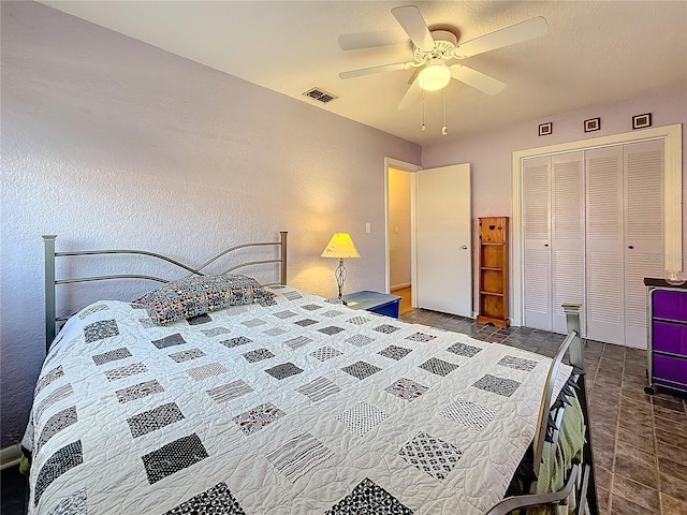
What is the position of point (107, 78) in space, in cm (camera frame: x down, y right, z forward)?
(-110, -145, 198)

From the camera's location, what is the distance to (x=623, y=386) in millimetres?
2410

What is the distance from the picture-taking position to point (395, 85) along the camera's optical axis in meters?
2.66

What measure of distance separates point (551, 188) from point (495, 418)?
11.5ft

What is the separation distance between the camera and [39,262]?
1767 millimetres

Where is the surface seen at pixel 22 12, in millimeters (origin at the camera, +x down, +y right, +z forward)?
(-1305, -1710, 1706)

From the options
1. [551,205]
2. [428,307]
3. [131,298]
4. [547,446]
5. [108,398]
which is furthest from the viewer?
[428,307]

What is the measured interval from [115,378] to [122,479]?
22.5 inches

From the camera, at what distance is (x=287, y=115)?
2924 mm

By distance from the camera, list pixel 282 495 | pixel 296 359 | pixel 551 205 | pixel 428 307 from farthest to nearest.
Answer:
pixel 428 307
pixel 551 205
pixel 296 359
pixel 282 495

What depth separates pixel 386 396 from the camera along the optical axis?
1030 millimetres

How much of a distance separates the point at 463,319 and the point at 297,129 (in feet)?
10.1

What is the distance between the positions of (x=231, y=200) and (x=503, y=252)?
3.14 meters

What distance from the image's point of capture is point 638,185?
10.1 ft

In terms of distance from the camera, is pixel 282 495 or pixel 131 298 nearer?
pixel 282 495

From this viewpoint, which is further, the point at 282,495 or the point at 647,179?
the point at 647,179

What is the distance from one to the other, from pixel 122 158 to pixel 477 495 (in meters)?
2.44

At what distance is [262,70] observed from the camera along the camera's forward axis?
245 centimetres

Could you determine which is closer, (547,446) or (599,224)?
(547,446)

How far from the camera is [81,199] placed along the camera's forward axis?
6.19 ft

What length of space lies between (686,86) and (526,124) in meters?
1.26

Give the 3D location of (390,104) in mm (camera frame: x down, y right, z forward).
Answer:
(-1471, 449, 3084)

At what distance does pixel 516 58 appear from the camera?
2.30 meters
